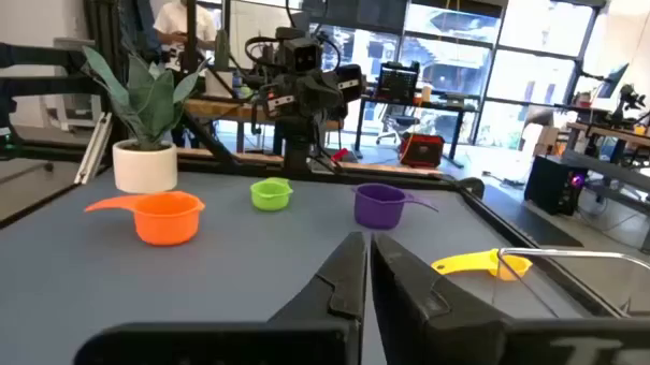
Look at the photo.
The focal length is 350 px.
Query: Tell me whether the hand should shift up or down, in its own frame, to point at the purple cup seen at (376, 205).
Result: Down.
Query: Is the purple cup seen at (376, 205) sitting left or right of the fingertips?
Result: Right.
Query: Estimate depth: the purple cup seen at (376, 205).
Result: 21.6 in.
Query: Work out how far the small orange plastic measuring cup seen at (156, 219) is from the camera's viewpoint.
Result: 16.3 in.
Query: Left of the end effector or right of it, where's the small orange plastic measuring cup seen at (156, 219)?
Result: Left.
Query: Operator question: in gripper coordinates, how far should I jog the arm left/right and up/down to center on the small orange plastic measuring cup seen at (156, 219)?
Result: Left: 9.0 in, down: 4.7 in.
